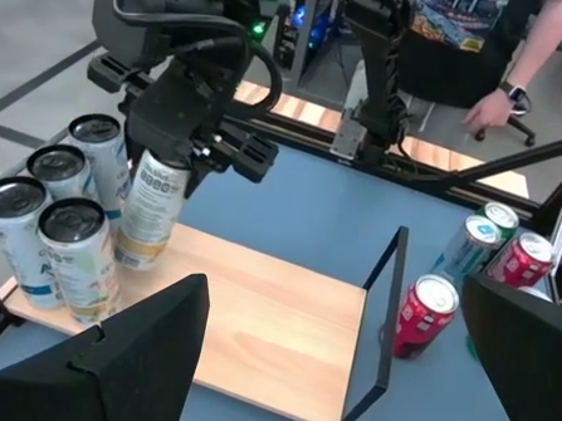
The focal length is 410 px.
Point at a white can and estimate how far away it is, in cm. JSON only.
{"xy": [156, 199], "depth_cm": 40.5}
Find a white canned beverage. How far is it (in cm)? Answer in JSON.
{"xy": [13, 200], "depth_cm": 37.1}
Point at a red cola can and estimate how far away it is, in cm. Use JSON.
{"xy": [522, 263], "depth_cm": 59.5}
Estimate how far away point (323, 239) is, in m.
0.702
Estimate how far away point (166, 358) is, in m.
0.080
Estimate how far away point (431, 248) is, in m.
0.742
